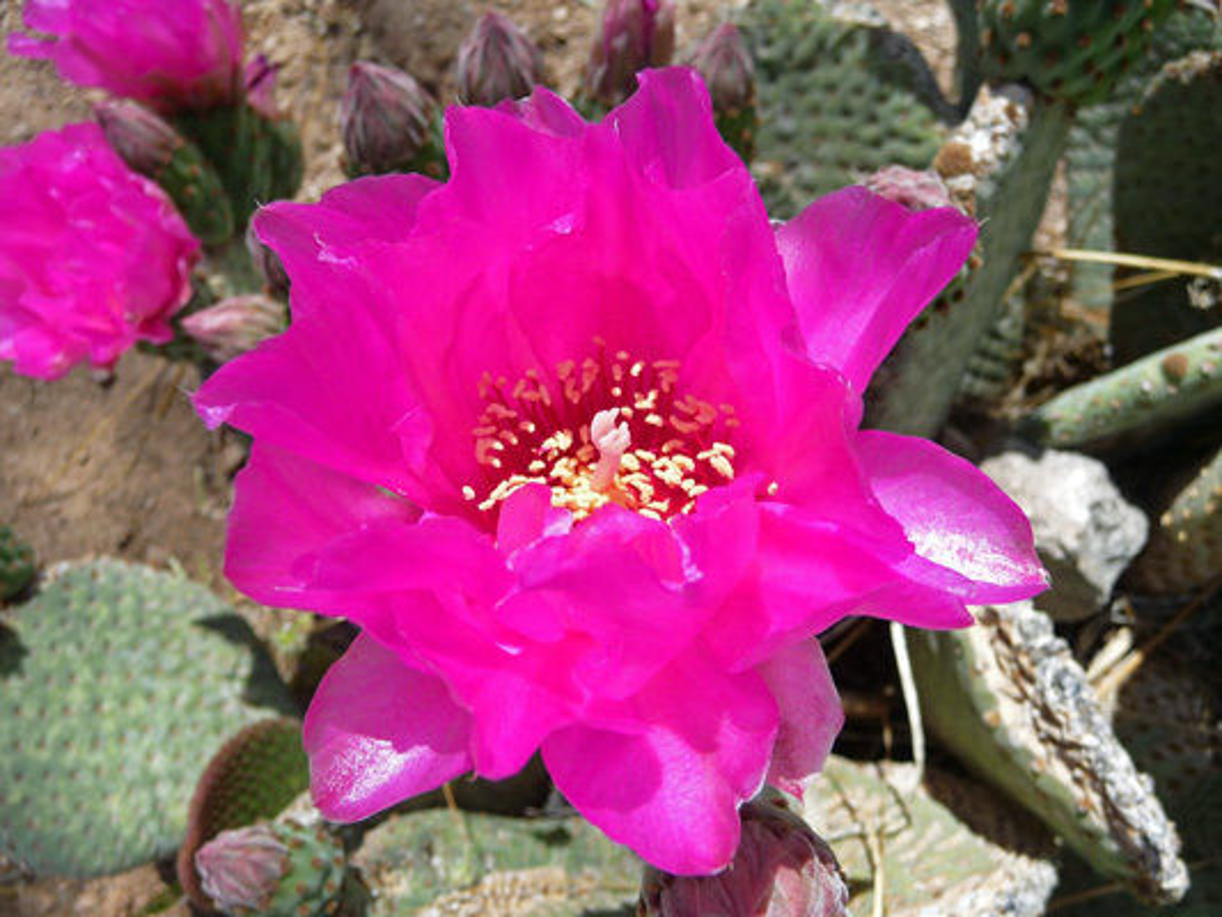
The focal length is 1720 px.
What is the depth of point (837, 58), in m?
0.265
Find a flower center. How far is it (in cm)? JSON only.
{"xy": [601, 439], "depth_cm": 18.8}
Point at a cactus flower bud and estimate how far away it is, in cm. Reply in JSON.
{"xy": [384, 120], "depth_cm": 22.7}
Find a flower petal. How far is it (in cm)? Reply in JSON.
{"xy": [331, 340], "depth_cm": 17.4}
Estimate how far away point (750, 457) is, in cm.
18.6
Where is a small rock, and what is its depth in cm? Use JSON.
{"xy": [1071, 526], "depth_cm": 24.6}
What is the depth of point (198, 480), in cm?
33.4
